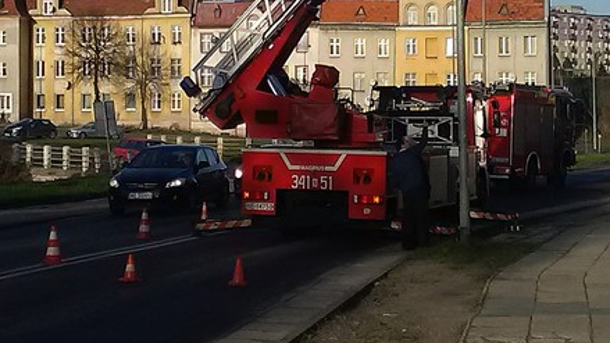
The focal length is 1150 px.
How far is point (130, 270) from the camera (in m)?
13.727
